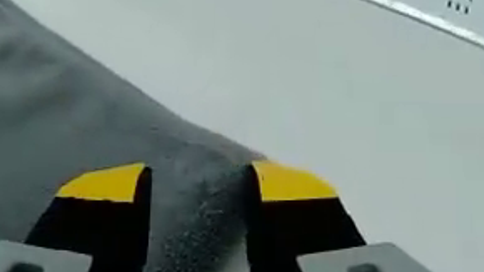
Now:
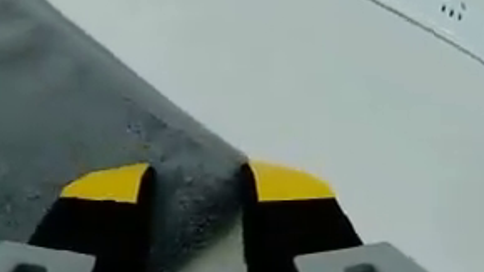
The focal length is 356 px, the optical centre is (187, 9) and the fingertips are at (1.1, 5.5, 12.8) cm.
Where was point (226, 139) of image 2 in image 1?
[251, 148]
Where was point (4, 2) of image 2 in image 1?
[31, 50]
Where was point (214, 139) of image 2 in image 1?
[238, 149]
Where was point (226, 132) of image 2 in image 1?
[251, 144]
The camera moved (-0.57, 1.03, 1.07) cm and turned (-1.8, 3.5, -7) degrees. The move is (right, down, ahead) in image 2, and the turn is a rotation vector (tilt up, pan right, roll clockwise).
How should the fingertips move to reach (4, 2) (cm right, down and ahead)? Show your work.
In image 1: (31, 50)
Lens distortion: too large to triangulate
Depth by eye ≈ 22.0 cm
Right of the camera ≈ -12.6 cm
Down from the camera ≈ -0.5 cm
Offset = (right, down, depth) − fingertips = (-12.6, -0.5, 22.0) − (1.1, 5.5, 12.8) = (-13.7, -6.0, 9.2) cm
Between the fingers? no
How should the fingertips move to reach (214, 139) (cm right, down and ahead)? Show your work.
In image 1: (238, 149)
Lens distortion: small
With the camera's turn undone = (238, 149) rotated by (1.8, -3.5, 7) degrees = (199, 139)
Shift in x = 199 − 214 = -15 px
Pixels from centre = 199 − 187 = 12 px
Depth = (focal length × move right − pixels from centre × move ahead) ÷ shift = (356 × (-0.57) − 12 × 1.07) ÷ (-15) = (-202.92 − 12.84) ÷ (-15) = -215.76 ÷ (-15) = 14.4 cm
Right of the camera ≈ 1.1 cm
Down from the camera ≈ 5.5 cm
Offset = (right, down, depth) − fingertips = (1.1, 5.5, 14.4) − (1.1, 5.5, 12.8) = (0.0, 0.0, 1.6) cm
Between the fingers? no
